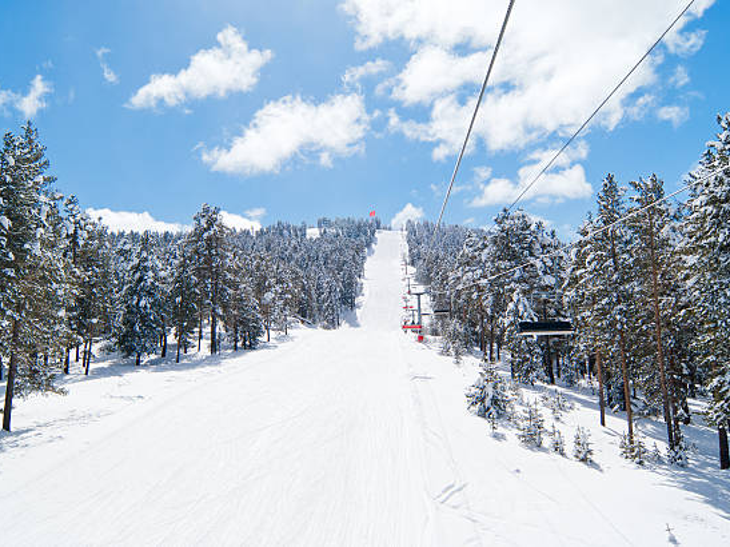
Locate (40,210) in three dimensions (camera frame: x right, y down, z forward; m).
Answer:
(-14.58, -2.84, 14.78)

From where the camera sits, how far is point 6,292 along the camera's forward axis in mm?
12512

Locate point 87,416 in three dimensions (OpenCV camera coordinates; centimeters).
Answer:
(-1276, 657, 1520)

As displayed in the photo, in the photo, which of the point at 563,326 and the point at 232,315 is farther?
the point at 232,315

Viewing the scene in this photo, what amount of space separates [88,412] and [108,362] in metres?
22.8

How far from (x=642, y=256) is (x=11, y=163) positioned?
30.8m

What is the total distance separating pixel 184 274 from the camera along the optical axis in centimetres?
3511

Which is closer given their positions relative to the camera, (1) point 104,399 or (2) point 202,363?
(1) point 104,399

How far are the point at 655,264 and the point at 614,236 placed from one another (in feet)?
9.90

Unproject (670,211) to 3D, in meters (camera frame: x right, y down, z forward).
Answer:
(18.08, -3.69, 21.51)

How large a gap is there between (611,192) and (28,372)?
32380 millimetres

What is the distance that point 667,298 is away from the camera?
60.9 ft

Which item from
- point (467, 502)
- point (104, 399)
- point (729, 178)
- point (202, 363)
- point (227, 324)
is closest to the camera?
point (467, 502)

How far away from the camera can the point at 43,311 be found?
15.3m

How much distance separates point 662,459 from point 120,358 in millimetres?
43061

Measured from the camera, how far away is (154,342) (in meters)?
32.2

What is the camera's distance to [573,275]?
23.2 meters

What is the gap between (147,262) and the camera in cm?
3285

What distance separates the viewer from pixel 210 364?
91.8 feet

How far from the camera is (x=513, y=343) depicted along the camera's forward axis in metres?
26.2

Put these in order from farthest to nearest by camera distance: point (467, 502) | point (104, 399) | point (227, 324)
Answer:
point (227, 324) → point (104, 399) → point (467, 502)

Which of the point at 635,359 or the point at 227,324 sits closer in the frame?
the point at 635,359

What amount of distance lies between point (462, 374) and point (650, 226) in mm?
13797
